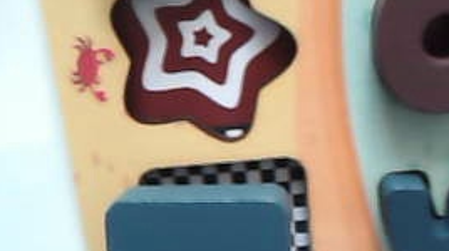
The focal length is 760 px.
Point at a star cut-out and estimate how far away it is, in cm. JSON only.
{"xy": [203, 84], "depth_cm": 15.6}
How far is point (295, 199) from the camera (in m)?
0.163
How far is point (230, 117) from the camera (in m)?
0.157
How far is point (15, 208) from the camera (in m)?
0.162
